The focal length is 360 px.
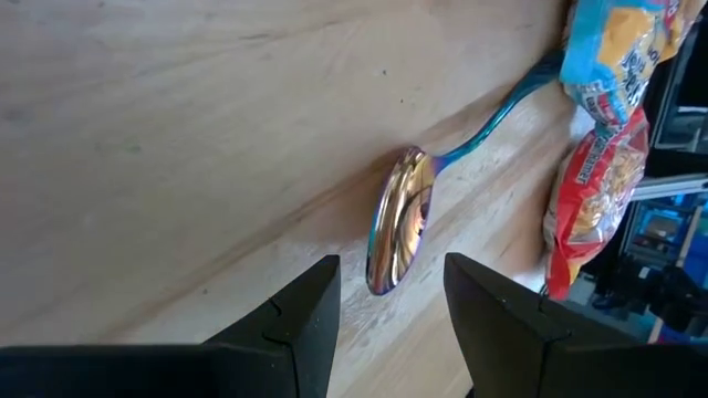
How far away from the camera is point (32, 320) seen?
0.068 meters

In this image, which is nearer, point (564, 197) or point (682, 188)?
point (564, 197)

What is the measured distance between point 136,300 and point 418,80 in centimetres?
11.1

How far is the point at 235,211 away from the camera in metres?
0.093

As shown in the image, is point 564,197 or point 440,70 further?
point 564,197

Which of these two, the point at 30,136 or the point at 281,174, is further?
the point at 281,174

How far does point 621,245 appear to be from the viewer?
0.618 meters

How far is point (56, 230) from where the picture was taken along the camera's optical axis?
67 millimetres

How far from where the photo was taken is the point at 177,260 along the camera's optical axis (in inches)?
3.37

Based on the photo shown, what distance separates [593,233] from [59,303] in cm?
31.0

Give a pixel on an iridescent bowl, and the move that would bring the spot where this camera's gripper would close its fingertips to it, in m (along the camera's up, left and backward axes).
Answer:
(395,234), offset (0.008, -0.003, -0.013)

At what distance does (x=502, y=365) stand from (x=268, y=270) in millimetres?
67

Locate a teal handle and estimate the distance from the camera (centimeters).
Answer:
[503, 108], 18.1 centimeters

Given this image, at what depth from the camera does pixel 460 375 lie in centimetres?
26.0

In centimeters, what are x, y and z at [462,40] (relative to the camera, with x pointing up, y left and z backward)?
(6.5, -4.3, -14.4)

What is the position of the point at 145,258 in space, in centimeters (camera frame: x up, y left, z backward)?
(-1.3, 4.8, -8.0)

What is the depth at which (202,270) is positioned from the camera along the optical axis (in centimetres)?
9.1

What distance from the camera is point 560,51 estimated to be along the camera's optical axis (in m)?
0.210

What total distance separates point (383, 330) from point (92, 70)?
0.142 metres
